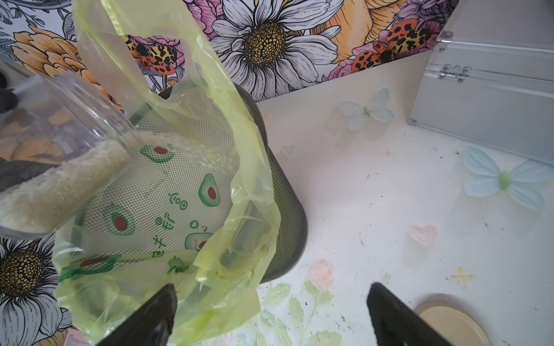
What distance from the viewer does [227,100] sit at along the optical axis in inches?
7.09

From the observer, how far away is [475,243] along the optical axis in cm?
28.9

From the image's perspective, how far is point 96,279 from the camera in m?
0.178

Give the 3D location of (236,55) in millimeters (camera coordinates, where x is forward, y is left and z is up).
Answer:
(458, 85, 276)

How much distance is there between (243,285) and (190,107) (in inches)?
8.04

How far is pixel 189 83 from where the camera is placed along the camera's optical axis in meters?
0.221

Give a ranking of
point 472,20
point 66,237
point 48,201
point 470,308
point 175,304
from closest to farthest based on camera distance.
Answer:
1. point 175,304
2. point 48,201
3. point 66,237
4. point 472,20
5. point 470,308

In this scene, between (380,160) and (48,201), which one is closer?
(48,201)

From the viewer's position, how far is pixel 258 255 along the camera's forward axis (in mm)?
136

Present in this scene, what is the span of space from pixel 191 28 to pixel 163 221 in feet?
0.811

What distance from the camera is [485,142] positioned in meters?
0.318

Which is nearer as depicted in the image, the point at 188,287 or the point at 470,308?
the point at 188,287

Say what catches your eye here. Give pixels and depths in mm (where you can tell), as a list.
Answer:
- dark mesh bin (288, 210)
- beige lid (452, 323): 262 mm
- open bag (239, 185): 143 mm
- table (374, 195): 363 mm
- silver case (485, 98): 268 mm
- rice (50, 192): 150 mm

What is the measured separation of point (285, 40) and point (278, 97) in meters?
0.134

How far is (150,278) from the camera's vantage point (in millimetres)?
213

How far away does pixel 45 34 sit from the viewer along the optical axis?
42.8 centimetres

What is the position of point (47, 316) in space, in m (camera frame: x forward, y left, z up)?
(0.505, 0.589, -0.331)

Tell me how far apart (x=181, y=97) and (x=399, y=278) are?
39.8 cm
